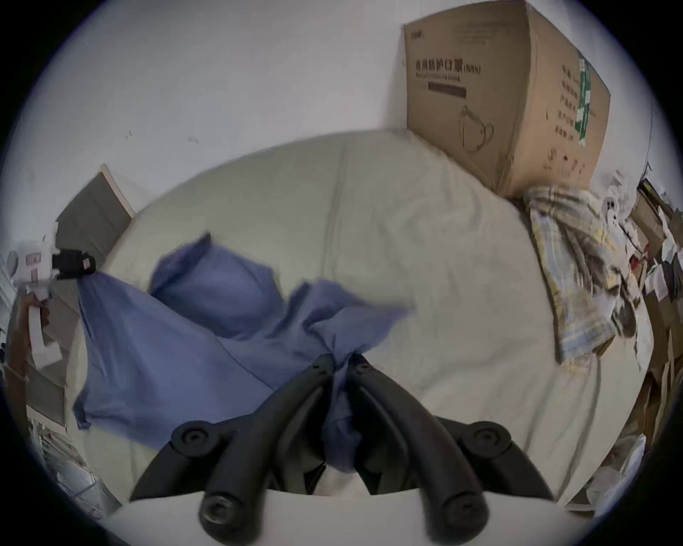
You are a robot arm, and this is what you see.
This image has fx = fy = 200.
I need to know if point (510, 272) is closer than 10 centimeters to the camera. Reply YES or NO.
NO.
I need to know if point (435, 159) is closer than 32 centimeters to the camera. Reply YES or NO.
NO.
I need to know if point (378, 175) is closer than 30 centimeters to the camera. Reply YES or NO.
NO.
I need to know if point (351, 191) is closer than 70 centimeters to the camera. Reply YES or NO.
YES.
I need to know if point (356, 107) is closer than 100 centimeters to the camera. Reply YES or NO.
YES.
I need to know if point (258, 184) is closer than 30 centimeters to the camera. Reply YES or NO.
NO.
